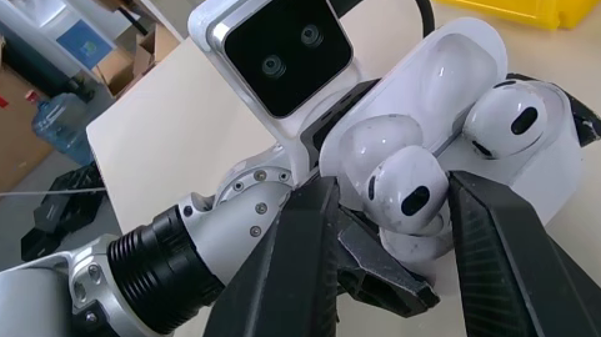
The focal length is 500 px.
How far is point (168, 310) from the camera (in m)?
0.233
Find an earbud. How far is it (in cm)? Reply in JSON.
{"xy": [507, 120], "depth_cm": 10.6}
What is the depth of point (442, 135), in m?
0.117
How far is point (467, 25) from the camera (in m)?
0.119
